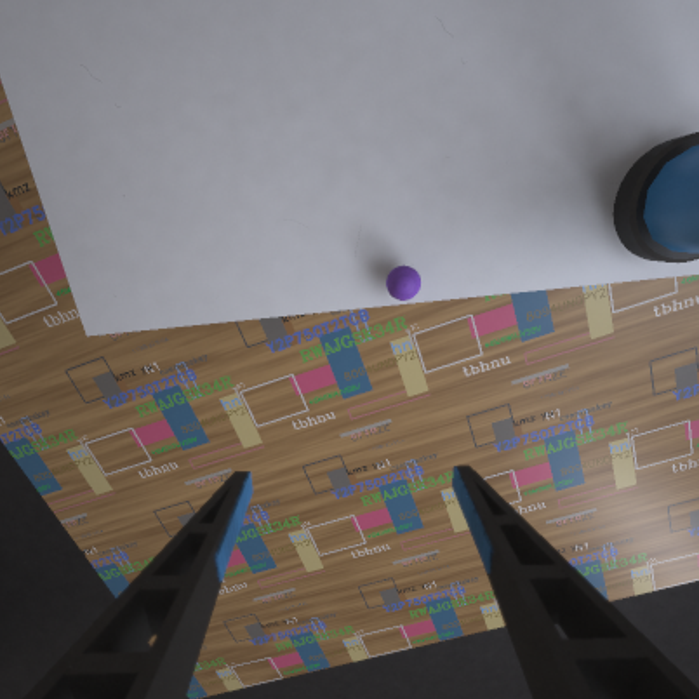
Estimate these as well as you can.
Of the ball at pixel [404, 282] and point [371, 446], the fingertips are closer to the ball at pixel [404, 282].
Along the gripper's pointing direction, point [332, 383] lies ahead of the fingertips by 7.7 inches.
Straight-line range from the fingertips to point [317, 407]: 8.4 inches.
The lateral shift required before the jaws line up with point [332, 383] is 0.6 inches left.
